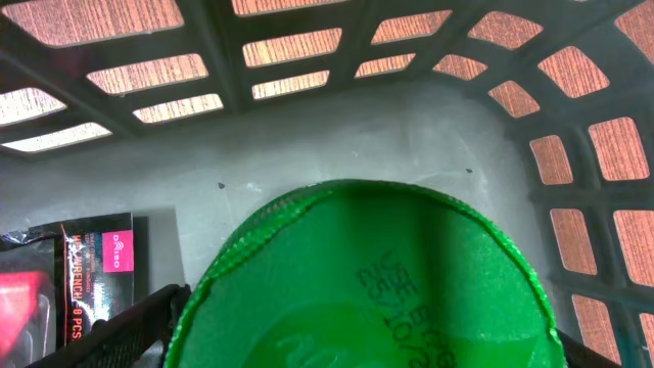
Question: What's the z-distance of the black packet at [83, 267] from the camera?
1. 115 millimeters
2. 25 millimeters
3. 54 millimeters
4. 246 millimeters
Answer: 1

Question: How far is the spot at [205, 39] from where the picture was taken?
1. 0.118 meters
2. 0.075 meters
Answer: 2

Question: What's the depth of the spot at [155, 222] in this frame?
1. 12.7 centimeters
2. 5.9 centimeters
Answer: 1

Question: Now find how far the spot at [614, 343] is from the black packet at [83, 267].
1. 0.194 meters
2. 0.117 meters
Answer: 1

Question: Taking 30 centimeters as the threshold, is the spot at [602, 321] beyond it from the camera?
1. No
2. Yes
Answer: 1

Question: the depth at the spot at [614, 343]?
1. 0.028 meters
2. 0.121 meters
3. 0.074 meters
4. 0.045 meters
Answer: 2

